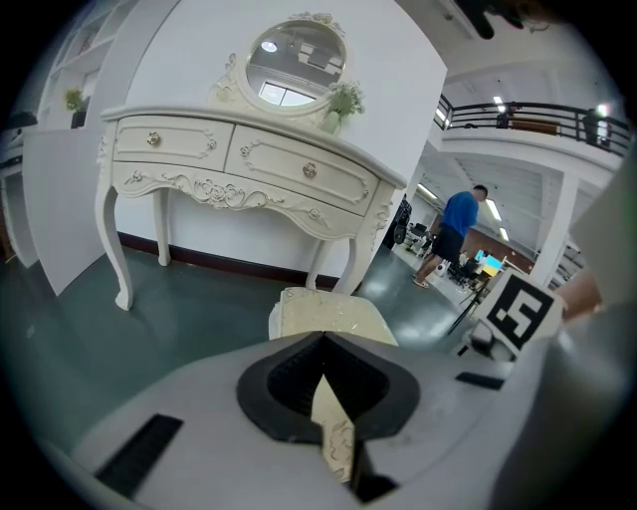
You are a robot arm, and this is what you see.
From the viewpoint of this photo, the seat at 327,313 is 29 cm away.
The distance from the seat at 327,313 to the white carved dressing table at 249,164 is 39 cm.
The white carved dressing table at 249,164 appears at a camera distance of 31 cm.
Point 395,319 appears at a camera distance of 110 cm.
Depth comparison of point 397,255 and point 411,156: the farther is point 397,255.
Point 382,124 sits 65 cm from the camera.
